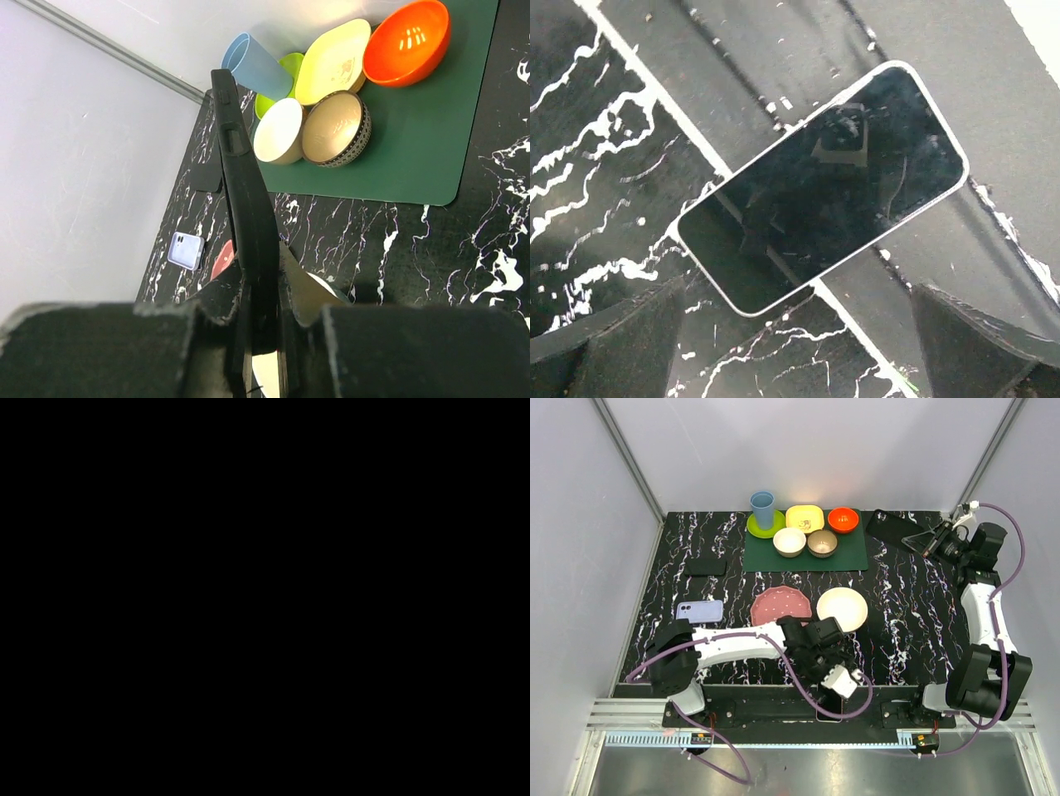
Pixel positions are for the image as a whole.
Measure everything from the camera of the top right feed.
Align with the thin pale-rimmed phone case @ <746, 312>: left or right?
left
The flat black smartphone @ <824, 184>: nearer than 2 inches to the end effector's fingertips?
no
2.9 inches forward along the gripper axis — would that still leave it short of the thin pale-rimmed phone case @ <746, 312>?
no
